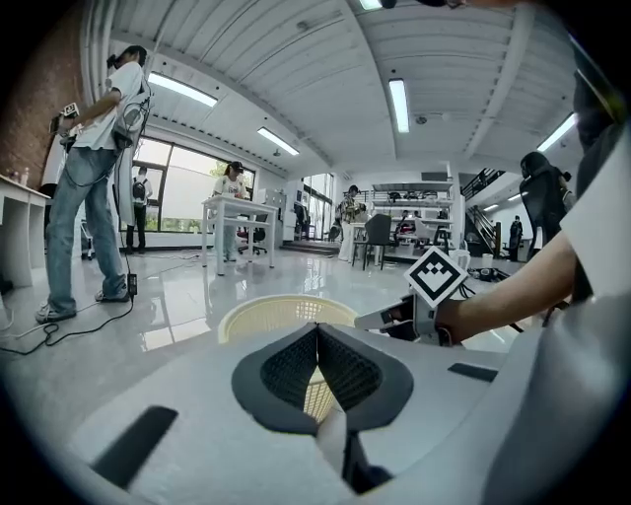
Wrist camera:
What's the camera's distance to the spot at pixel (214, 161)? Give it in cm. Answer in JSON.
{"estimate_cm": 337}
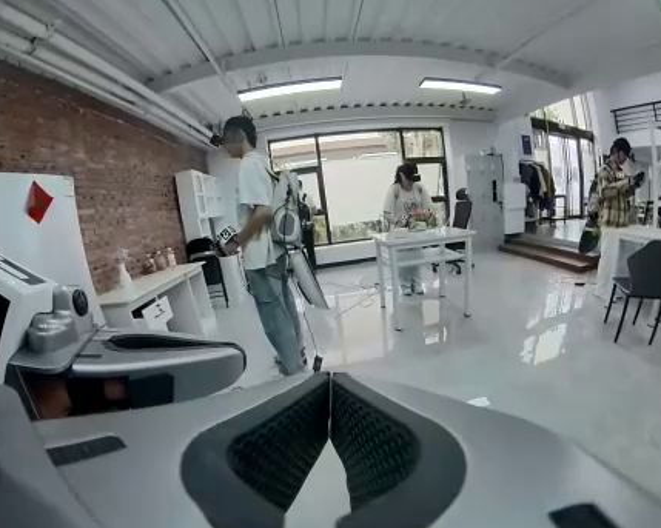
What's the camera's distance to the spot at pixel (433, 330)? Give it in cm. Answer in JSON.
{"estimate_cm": 186}
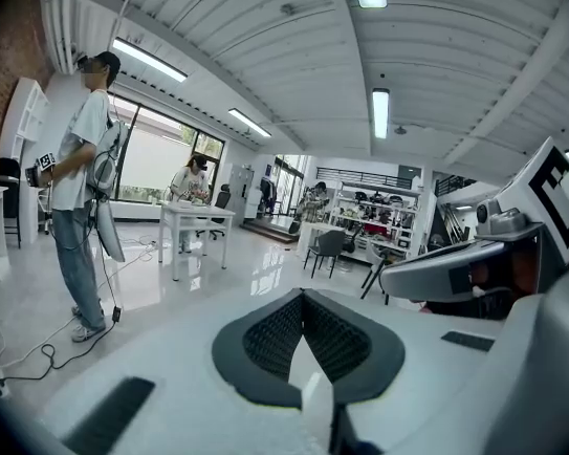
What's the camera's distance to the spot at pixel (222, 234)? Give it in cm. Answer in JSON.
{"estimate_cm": 375}
